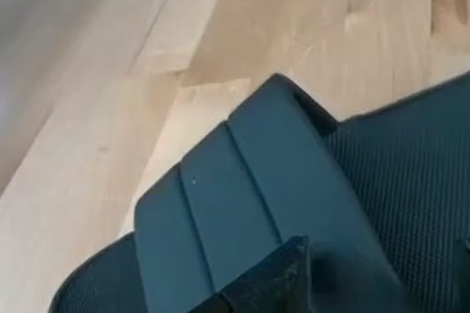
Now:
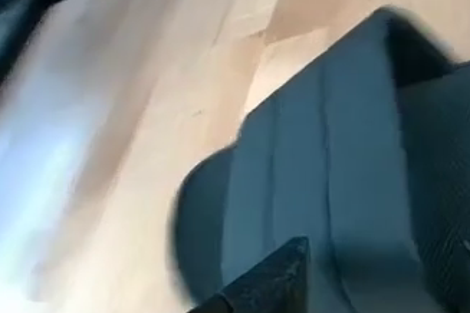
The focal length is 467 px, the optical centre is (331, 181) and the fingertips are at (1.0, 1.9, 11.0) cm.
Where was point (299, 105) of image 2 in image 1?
[216, 167]
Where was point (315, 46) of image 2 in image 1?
[235, 96]
